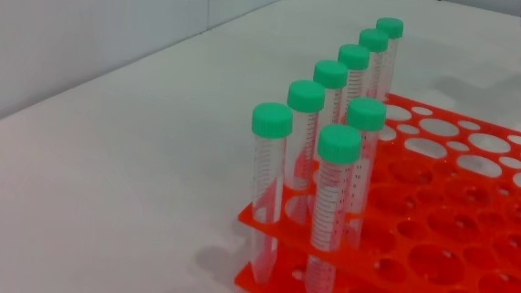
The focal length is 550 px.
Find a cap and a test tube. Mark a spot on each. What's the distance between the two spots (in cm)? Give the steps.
Cap: at (338, 141), depth ≈ 26.6 cm
Test tube: at (272, 117), depth ≈ 28.0 cm
Gap across the image ≈ 3.4 cm
Depth gap = 28.0 − 26.6 = 1.4 cm
Total distance = √(gap across the image² + depth gap²) = √(3.4² + 1.4²) = 3.7 cm
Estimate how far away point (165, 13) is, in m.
0.631
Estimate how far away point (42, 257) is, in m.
0.344
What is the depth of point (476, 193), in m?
0.356
